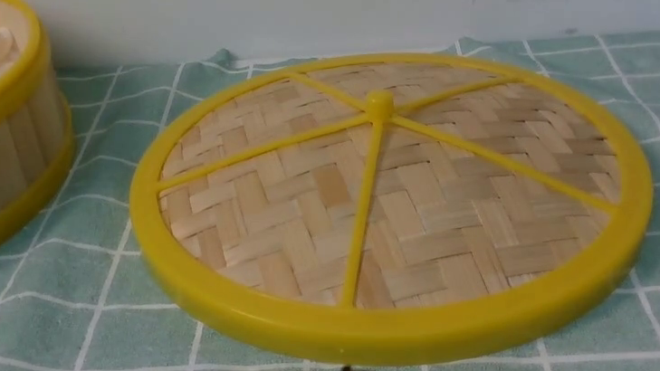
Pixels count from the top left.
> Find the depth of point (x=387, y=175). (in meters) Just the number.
0.387
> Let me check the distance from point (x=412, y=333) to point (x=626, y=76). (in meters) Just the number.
0.291
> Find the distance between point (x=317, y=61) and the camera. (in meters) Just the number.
0.523
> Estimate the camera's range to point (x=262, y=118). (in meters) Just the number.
0.449
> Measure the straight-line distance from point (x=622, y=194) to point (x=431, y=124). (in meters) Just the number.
0.101
